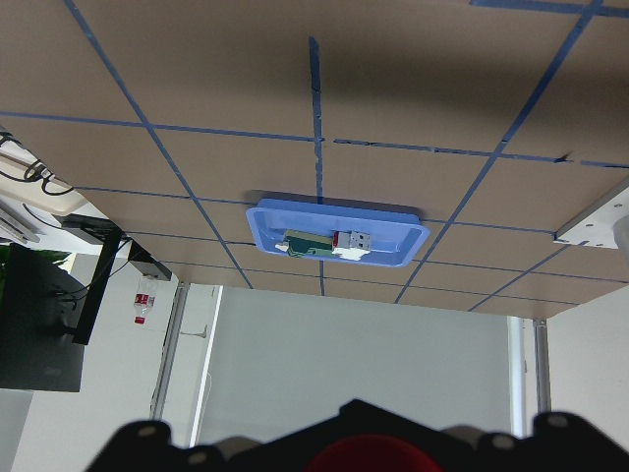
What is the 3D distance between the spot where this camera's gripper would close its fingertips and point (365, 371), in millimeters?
2110

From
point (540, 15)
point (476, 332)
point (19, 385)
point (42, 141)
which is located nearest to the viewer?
point (540, 15)

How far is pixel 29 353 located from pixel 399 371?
1547 mm

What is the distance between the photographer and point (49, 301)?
117.7cm

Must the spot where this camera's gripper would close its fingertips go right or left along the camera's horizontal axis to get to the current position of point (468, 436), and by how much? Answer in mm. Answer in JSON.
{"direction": "right", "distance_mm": 27}

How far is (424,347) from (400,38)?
1908mm

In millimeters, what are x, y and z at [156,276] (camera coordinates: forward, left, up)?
(1520, 547, -147)

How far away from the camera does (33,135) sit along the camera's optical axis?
69.1 centimetres

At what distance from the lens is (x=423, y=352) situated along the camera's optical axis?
2.146 metres

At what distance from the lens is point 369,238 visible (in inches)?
36.57

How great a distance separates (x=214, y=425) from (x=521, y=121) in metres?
2.161

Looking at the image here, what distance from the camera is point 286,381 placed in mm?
2233

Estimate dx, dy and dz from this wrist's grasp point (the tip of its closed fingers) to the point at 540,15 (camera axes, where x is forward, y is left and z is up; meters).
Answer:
(0.236, -0.181, 0.250)

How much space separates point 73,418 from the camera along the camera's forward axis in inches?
95.22

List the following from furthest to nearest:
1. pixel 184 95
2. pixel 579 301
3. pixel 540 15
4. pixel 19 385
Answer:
pixel 579 301
pixel 19 385
pixel 184 95
pixel 540 15

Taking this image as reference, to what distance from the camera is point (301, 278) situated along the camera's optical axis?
4.364 ft

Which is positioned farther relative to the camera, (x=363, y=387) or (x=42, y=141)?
(x=363, y=387)

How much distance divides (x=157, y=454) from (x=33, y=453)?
9.651ft

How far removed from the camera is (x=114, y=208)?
0.957 metres

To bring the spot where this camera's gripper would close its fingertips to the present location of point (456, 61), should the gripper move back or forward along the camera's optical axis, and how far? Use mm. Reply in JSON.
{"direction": "forward", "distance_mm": 298}

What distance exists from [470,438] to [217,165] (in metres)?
0.661

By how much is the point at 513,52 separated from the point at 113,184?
69.6cm

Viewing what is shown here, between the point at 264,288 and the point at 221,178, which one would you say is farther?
the point at 264,288

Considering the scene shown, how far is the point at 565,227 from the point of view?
0.794m

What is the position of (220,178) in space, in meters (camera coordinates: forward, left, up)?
(0.765, 0.168, 0.092)

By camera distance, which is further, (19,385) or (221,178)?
(19,385)

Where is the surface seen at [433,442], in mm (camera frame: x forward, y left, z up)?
(111, -28, -51)
